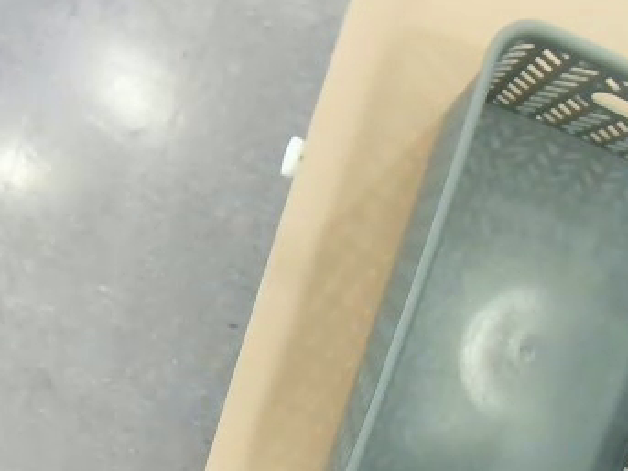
<question>Camera distance of the spot at pixel x=431, y=303, in meters?</question>
<answer>0.406</answer>
<question>Camera distance of the spot at pixel x=440, y=24, in meters?</question>
<answer>0.406</answer>
<question>Camera distance of the spot at pixel x=531, y=213, in meters?</question>
<answer>0.406</answer>
<question>Camera distance of the spot at pixel x=542, y=160, in meters?</question>
<answer>0.406</answer>
